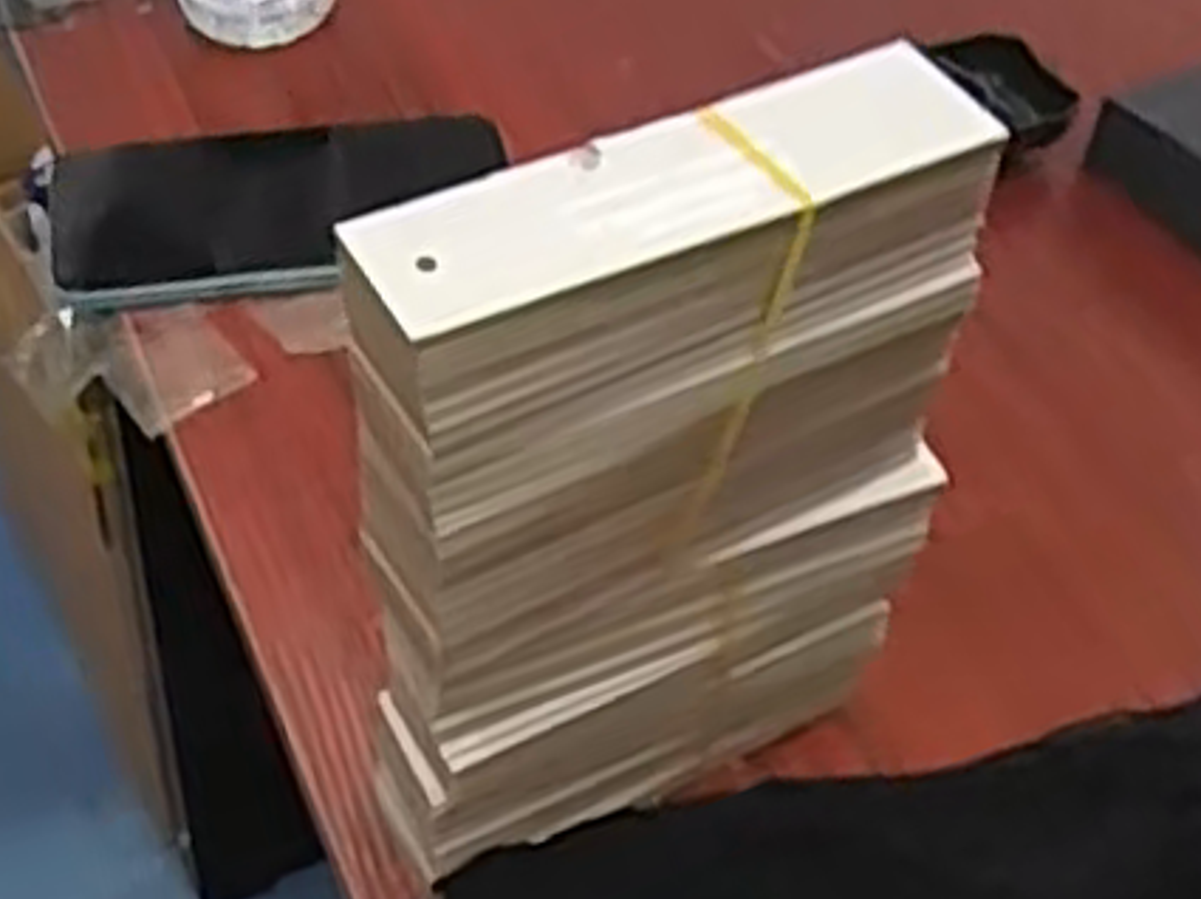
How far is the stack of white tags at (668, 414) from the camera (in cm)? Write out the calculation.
Opposite edges: (916, 49), (430, 885)
Physical span ≈ 21.2 cm
Span in pixels = √((916 − 430)² + (885 − 49)²) = 967 px
Focal length ≈ 1750 px
Depth = focal length × physical span / span in pixels = 1750 × 21.2 / 967 = 38.4 cm
